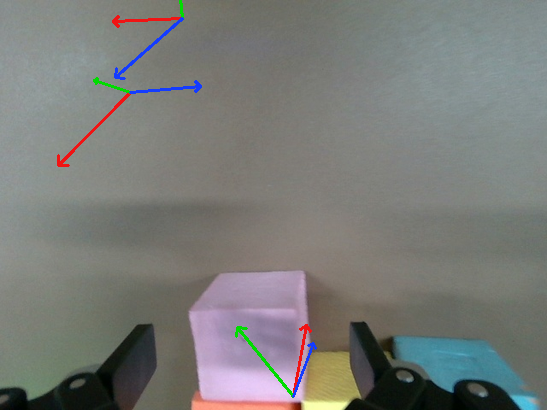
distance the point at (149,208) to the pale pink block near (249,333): 4.9 in
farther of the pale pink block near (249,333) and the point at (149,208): The point at (149,208)
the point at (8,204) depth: 10.6 in
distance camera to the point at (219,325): 7.6 in
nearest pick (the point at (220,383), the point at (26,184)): The point at (220,383)
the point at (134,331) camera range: 5.4 in
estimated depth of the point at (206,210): 9.6 in
